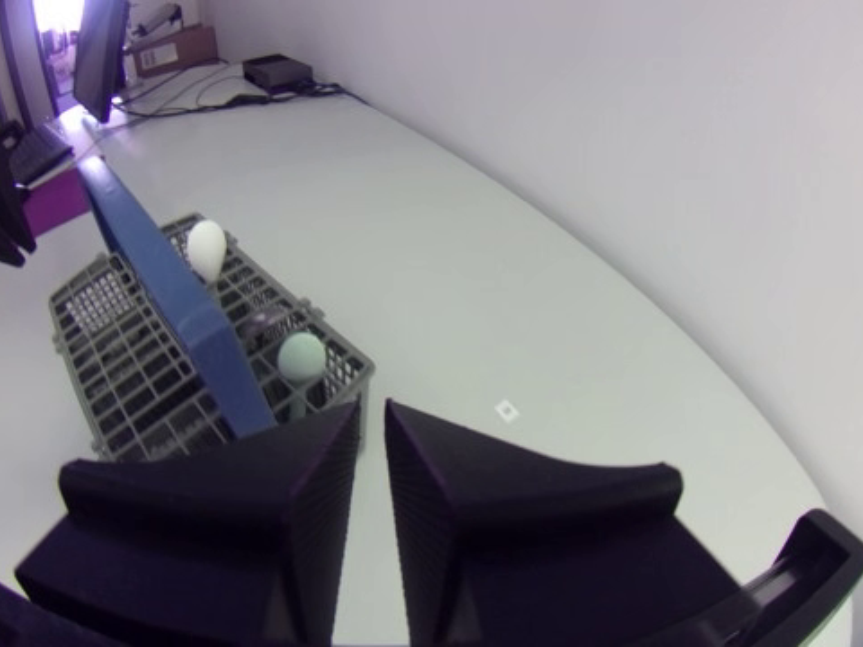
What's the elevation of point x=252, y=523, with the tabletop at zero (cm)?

25.8 cm

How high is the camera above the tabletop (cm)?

30.0 cm

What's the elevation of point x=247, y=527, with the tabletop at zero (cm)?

25.7 cm

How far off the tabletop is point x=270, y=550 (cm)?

25.4 cm

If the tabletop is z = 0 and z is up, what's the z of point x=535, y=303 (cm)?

0.0 cm

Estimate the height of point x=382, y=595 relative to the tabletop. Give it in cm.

0.0 cm

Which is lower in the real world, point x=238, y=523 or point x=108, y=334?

point x=108, y=334

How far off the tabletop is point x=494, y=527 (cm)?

25.8 cm

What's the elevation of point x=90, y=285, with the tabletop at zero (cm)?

12.2 cm

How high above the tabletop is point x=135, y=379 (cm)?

11.9 cm

